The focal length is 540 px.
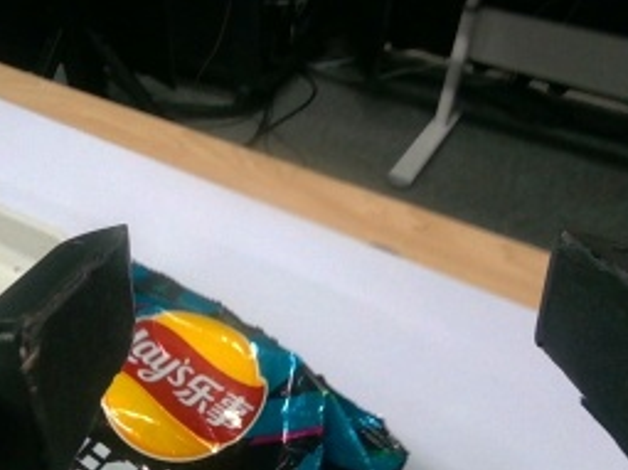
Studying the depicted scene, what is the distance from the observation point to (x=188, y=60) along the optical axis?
1.594 m

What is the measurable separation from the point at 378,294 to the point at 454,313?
51mm

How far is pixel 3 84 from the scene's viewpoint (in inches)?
22.61

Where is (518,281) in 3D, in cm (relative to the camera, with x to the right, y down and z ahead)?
(15.2, 3.5, 40.9)

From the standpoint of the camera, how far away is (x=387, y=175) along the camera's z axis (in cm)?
154.6

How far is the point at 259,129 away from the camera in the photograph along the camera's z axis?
1.682 meters

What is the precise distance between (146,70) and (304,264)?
1.405m

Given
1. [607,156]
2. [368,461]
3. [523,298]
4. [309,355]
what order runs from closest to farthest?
1. [368,461]
2. [309,355]
3. [523,298]
4. [607,156]

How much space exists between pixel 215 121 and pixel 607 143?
1.263 meters

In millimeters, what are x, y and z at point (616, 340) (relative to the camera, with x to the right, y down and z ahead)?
(44, 15, 80)

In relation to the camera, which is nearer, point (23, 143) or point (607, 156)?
point (23, 143)

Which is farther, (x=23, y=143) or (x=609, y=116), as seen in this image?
(x=609, y=116)

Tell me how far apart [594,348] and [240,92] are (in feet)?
5.752

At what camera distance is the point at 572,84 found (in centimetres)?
153.1

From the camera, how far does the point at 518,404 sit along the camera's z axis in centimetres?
31.2

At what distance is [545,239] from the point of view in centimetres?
140.0

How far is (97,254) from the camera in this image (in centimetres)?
8.2

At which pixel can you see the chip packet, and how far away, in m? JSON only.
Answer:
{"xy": [215, 431], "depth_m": 0.186}
